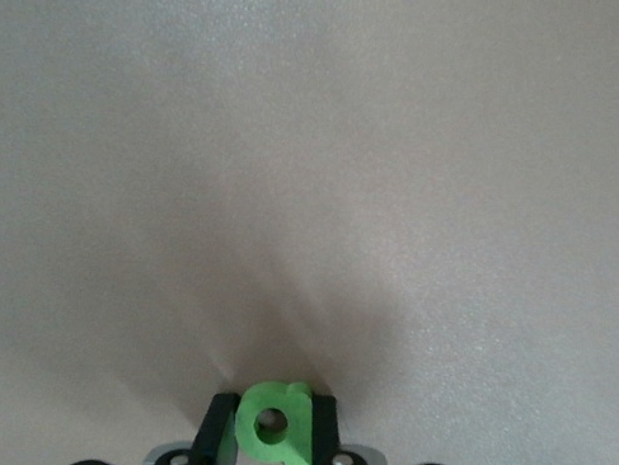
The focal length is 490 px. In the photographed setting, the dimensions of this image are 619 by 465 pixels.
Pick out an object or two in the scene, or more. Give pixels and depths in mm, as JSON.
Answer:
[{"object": "bright green letter", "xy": [275, 427], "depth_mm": 151}]

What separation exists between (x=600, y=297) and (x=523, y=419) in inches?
1.78

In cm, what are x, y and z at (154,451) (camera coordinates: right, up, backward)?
(-4.9, -6.9, -15.0)

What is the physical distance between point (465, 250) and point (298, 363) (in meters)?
0.06

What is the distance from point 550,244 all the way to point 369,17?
0.280 feet

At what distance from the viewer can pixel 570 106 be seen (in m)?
0.14

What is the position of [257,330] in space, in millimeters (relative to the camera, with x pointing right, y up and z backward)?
(-16, -30, -150)

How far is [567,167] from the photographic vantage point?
146 millimetres

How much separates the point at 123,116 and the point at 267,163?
0.04 metres

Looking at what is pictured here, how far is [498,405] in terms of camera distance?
15.4 cm

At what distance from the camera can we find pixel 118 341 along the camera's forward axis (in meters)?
0.15

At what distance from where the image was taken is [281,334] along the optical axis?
150mm

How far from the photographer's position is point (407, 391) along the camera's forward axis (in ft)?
0.50

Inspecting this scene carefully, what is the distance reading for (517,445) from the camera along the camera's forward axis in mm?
155

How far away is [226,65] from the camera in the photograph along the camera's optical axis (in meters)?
0.14
